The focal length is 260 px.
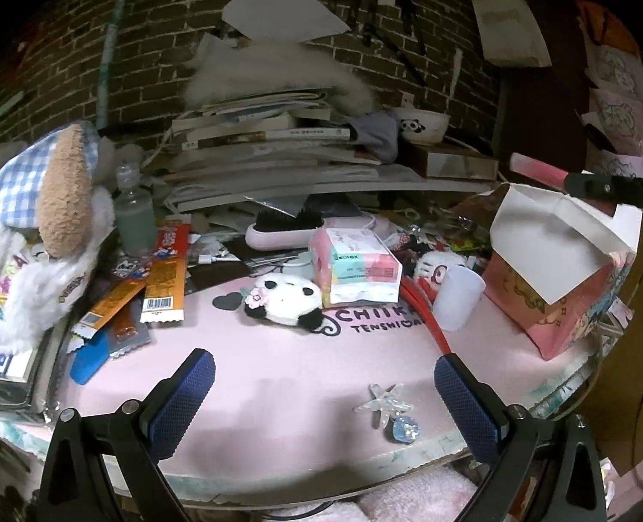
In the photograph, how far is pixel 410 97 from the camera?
0.618 m

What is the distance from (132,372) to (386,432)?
18.7 centimetres

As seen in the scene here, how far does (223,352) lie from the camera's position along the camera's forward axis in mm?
181

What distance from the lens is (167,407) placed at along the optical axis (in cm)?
6.3

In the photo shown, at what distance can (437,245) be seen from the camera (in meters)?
0.385

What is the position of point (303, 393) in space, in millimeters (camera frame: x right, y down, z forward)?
(-12, 89, 161)

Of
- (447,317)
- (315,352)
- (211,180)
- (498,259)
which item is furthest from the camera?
(211,180)

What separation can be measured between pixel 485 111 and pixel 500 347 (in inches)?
33.44

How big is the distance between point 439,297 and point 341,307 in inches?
3.70

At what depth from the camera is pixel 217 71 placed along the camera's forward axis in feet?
1.156

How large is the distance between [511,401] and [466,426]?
151 mm

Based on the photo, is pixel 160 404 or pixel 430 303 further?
pixel 430 303

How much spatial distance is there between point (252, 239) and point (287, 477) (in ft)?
0.813

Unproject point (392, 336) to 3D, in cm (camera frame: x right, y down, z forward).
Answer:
(6.2, 6.5, 21.6)

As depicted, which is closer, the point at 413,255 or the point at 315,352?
the point at 315,352

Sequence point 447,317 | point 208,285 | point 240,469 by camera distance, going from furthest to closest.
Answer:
point 208,285, point 447,317, point 240,469

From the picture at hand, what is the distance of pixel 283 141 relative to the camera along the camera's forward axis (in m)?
0.359

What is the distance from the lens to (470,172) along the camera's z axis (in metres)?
0.393

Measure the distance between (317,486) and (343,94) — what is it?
571mm

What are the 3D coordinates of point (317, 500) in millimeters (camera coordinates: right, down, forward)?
(-2, 130, 98)

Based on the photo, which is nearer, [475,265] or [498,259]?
[498,259]

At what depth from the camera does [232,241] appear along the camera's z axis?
1.056 feet

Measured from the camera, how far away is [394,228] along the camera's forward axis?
1.232 feet
